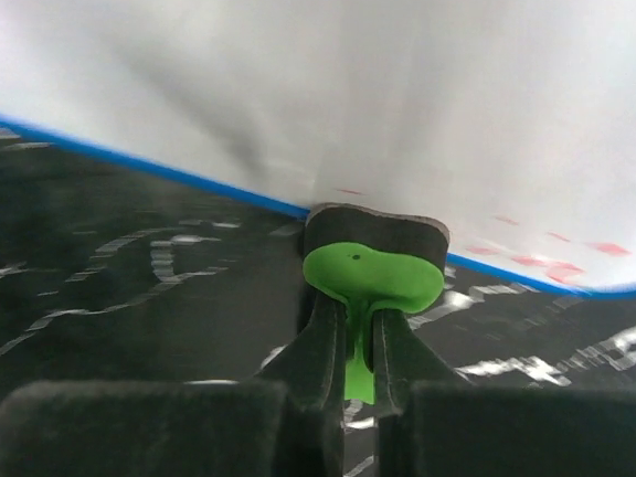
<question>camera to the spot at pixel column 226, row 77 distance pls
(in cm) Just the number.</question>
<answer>13</answer>
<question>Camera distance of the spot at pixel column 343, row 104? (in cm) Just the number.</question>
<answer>13</answer>
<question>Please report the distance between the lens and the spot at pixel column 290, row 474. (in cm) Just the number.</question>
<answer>4</answer>
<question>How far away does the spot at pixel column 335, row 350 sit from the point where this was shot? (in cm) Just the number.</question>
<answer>10</answer>
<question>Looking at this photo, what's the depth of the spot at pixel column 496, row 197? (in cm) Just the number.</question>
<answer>15</answer>
